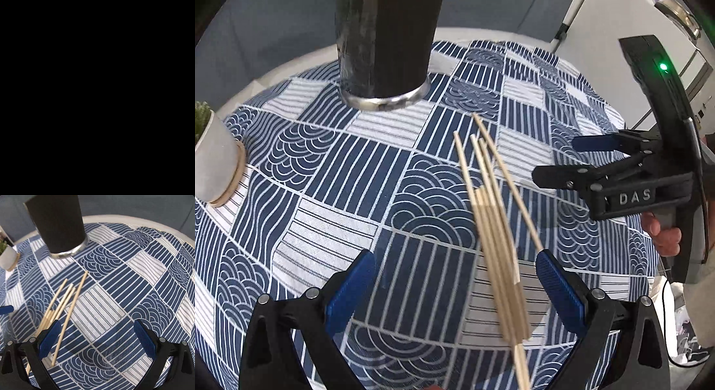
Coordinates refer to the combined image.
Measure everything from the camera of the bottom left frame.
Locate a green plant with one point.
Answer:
(5, 255)

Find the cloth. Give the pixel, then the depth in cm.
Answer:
(141,285), 15.6 cm

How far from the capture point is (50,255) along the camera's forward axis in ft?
0.65

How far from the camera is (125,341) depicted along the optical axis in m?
0.12

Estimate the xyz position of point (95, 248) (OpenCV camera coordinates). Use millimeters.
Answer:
(-5, -104, 198)

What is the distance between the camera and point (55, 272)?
0.591 feet

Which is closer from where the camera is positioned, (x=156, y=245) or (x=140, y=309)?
(x=140, y=309)

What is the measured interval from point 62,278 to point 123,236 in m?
0.19

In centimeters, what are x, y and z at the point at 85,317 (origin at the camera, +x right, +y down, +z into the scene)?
(-1.9, 4.0, 14.2)

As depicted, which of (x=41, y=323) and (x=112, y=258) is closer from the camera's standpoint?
(x=41, y=323)

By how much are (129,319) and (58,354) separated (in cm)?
13.3

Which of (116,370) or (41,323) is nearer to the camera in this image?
(116,370)

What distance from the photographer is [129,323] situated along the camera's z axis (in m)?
0.13

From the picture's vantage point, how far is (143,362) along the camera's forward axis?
0.348 feet

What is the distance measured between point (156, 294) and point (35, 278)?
0.857ft

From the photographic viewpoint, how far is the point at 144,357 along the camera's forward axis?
0.357 ft

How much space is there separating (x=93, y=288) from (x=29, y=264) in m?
0.20

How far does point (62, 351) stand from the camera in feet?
0.40

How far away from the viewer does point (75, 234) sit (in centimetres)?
16.2
